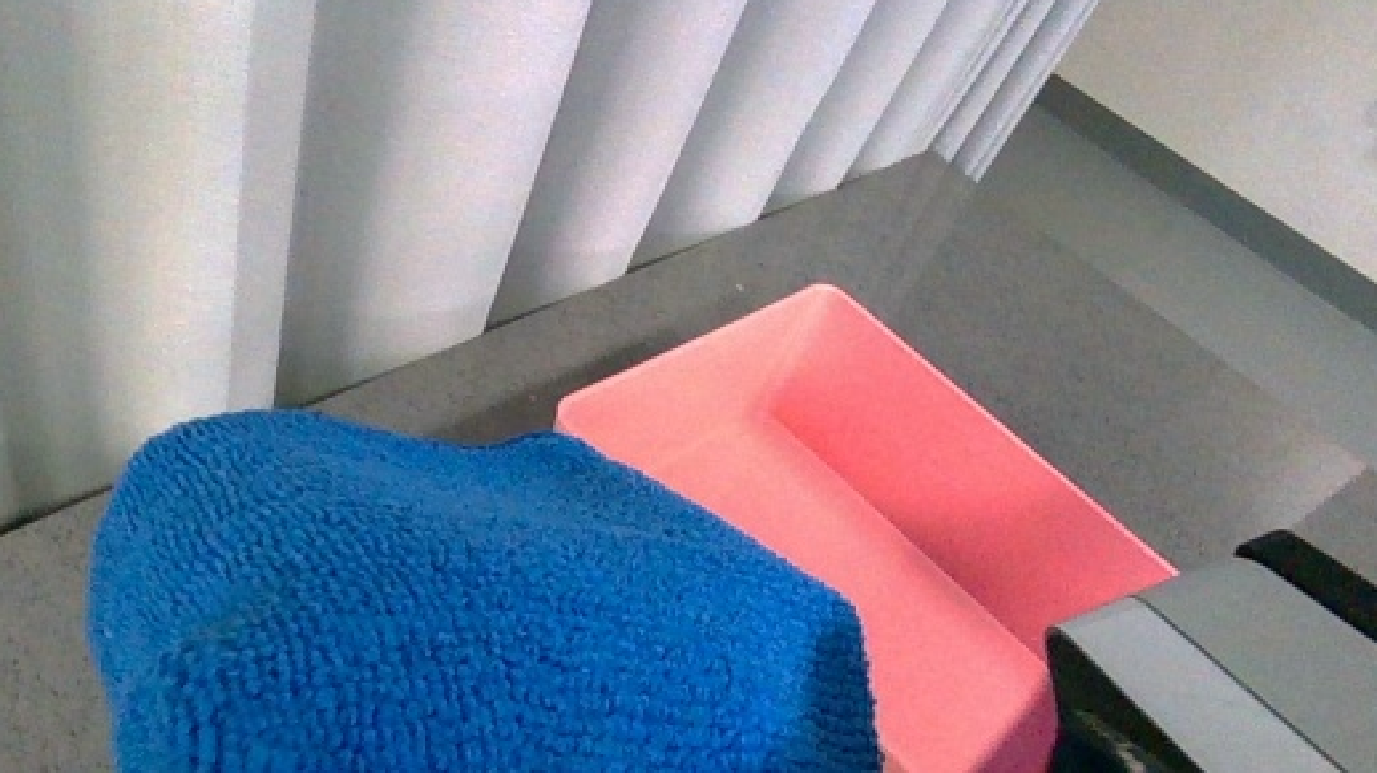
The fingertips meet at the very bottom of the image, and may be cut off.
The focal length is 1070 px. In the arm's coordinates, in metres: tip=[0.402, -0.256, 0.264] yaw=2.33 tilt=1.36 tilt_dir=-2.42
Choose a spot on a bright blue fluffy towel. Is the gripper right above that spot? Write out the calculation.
Bright blue fluffy towel: pixel (509, 742)
Where the gripper would land: (662, 756)
Error right in the picture ≈ -0.017 m
Error up in the picture ≈ -0.005 m
Picture right, in the arm's axes = (cos(yaw), sin(yaw)) = (cos(2.33), sin(2.33)) = (-0.688, 0.725)
Picture up, in the arm's axes = (-sin(yaw), cos(yaw)) = (-0.725, -0.688)
Move = error right × picture right + error up × picture up = -0.017 × (-0.688, 0.725) + (-0.005) × (-0.725, -0.688) = (0.015, -0.009) m
Goal = tip + move = (0.402, -0.256) + (0.015, -0.009) = (0.417, -0.265) m
Distance to move = √(0.015² + (-0.009)²) = 0.017 m
Lined up (within 0.02 m)? 0.017 < 0.02, so yes
